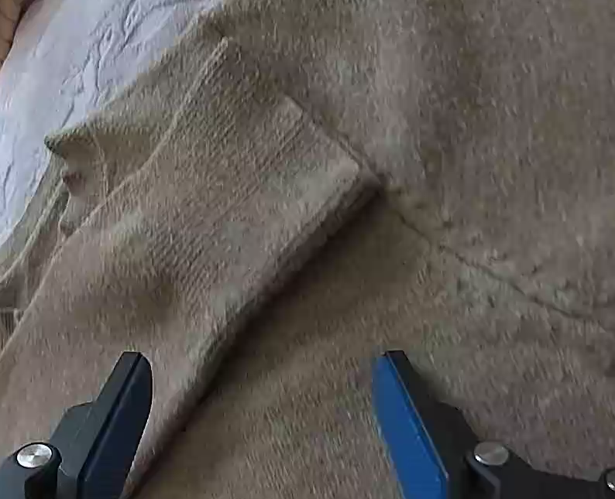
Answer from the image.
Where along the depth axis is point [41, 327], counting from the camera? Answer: 21.4 centimeters
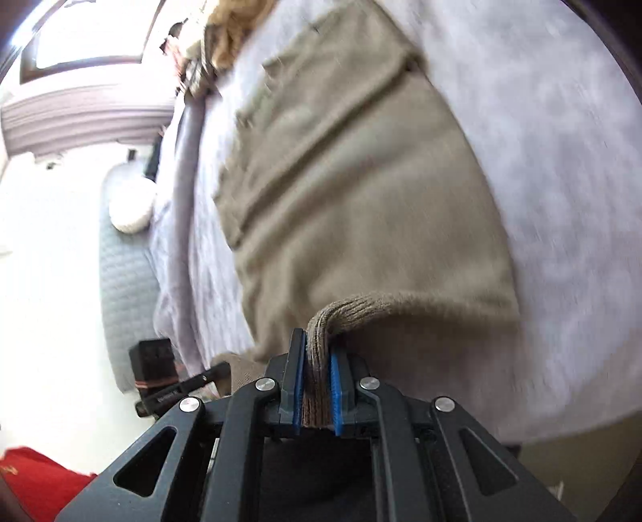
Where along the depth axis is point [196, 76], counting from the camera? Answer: 47.4 centimeters
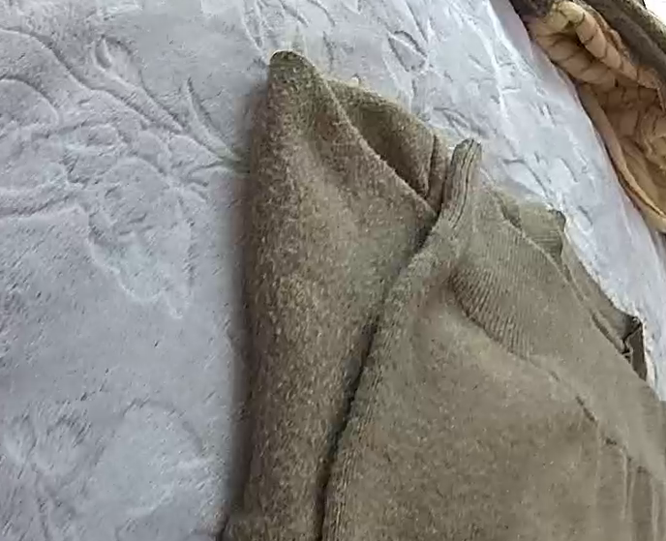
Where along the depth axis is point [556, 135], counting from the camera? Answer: 39.9 centimeters
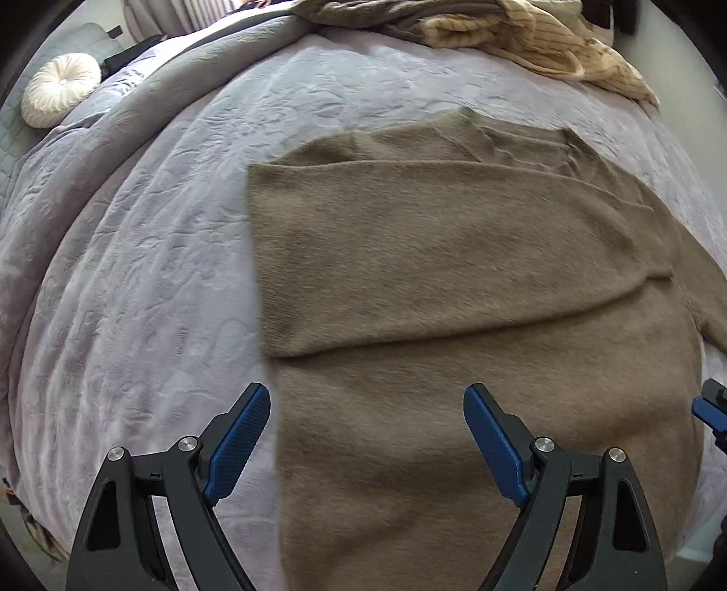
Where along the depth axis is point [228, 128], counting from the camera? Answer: 22.3 centimeters
